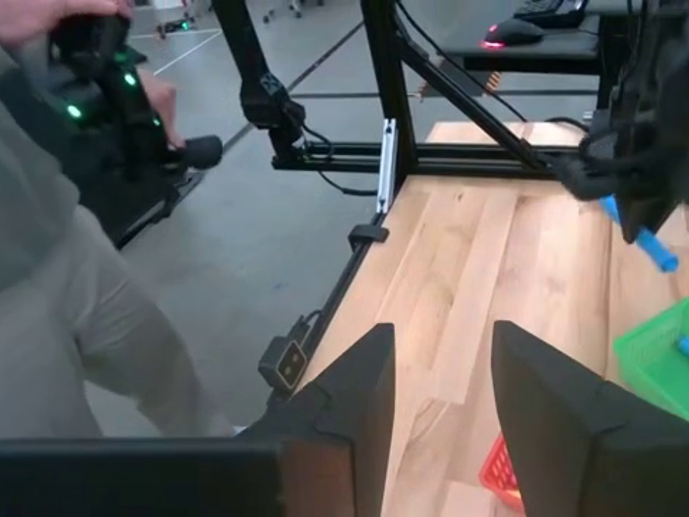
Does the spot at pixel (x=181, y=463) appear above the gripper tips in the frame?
no
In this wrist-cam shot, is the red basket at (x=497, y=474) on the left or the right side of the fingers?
right
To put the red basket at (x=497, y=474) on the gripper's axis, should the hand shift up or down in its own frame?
down
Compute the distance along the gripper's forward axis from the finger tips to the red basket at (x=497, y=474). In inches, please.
8.4 inches
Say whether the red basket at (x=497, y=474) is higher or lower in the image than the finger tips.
lower
